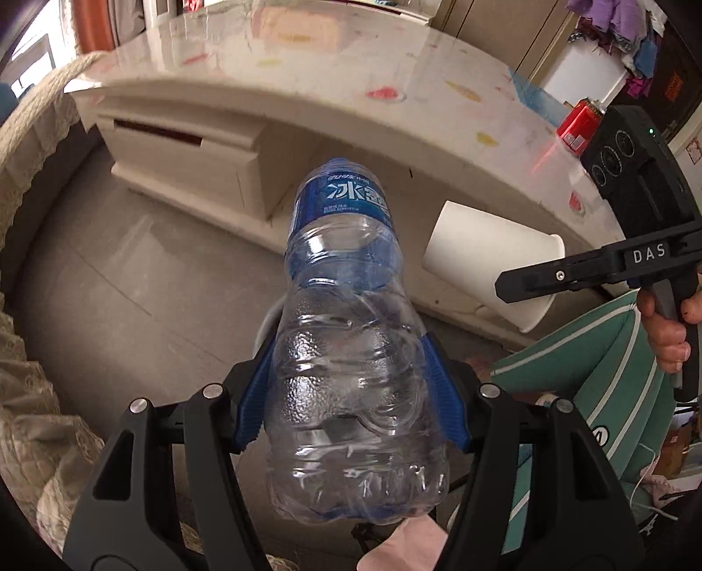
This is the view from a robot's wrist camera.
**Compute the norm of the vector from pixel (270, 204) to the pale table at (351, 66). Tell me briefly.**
I get 31.9 centimeters.

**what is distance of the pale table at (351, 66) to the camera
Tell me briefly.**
It's 29.1 centimeters away.

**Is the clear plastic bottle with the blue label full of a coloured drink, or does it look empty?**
The bottle looks empty.

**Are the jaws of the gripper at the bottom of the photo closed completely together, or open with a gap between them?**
They are open with a gap between them, with the bottle in that gap.

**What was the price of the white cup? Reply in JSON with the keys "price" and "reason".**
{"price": null, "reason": "The photo can't show what the cup cost."}

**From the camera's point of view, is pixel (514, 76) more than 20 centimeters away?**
yes

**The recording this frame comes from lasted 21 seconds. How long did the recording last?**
The recording lasted 21 seconds.

